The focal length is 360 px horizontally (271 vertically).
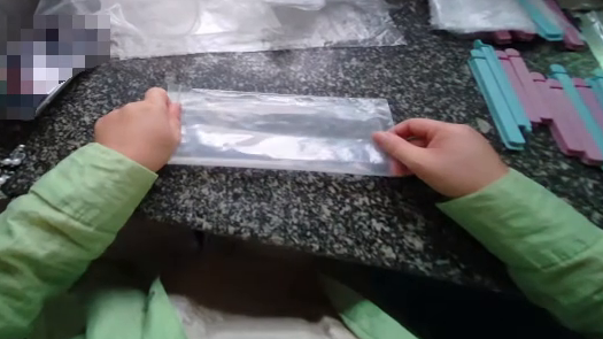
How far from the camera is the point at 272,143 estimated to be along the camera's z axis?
353 millimetres

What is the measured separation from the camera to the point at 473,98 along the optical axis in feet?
1.485

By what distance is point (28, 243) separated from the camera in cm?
23.6

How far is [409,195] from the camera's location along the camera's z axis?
395 mm

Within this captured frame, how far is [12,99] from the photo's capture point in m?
0.367

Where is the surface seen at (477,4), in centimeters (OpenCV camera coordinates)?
(22.0, -27.0, 47.7)

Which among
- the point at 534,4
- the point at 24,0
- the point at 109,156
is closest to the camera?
the point at 109,156

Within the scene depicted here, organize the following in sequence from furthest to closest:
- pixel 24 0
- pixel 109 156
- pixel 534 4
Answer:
pixel 534 4 > pixel 24 0 > pixel 109 156

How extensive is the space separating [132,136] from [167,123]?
0.111 feet

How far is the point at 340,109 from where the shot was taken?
0.378 metres

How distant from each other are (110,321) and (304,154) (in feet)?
0.750

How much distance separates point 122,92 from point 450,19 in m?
0.405

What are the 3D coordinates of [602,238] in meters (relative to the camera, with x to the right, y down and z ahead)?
(0.186, 0.048, 0.338)

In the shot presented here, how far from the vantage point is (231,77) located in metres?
0.381

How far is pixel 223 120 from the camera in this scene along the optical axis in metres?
0.361

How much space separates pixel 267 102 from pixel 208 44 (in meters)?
0.123

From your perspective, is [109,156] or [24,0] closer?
[109,156]

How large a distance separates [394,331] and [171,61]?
0.352 meters

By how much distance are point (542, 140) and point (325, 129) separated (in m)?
0.217

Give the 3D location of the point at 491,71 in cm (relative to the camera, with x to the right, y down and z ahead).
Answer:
(20.6, -14.6, 46.0)

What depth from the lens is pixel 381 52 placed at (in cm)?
44.8

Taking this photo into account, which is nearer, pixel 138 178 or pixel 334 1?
pixel 138 178

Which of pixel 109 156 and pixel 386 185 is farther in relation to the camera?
pixel 386 185
